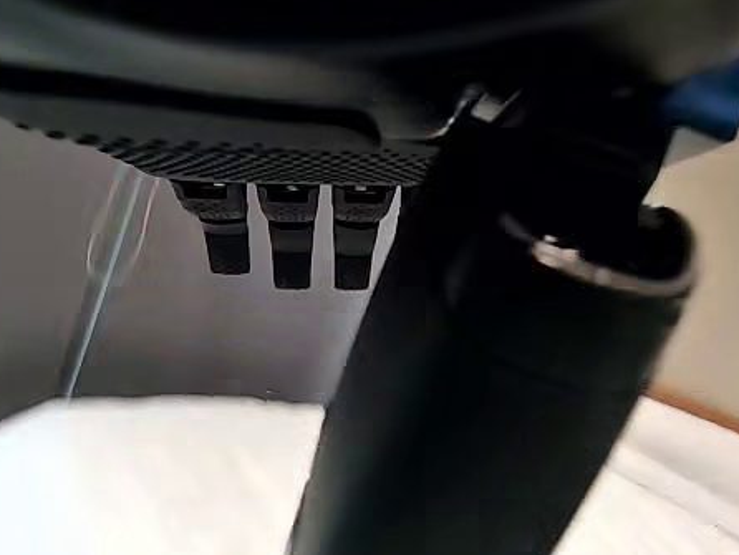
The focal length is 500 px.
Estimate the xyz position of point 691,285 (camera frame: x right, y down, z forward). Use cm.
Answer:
(4.4, 0.1, 7.1)

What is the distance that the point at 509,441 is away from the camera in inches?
2.72

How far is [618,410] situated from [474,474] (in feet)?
0.071

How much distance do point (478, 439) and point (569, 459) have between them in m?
0.013

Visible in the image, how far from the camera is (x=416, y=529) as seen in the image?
78 mm

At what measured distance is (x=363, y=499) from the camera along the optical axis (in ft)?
0.266

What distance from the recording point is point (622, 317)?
65 mm

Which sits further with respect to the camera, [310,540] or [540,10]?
[310,540]

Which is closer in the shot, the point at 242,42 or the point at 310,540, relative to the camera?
the point at 242,42

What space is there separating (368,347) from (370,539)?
0.031 m

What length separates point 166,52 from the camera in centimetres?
6.7

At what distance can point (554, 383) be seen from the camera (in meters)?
0.066

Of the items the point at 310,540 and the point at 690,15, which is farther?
the point at 310,540

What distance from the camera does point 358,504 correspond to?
82 mm

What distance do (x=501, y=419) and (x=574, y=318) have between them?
0.016 m

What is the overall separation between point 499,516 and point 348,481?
2.4cm

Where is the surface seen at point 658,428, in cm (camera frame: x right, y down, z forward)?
(68.1, 35.7, 122.6)

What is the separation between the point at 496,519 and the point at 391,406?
0.022 m

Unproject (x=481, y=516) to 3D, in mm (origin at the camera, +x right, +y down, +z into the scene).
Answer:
(16, 35, 75)

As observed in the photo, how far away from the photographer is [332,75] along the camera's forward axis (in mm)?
72

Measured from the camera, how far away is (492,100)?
78 millimetres
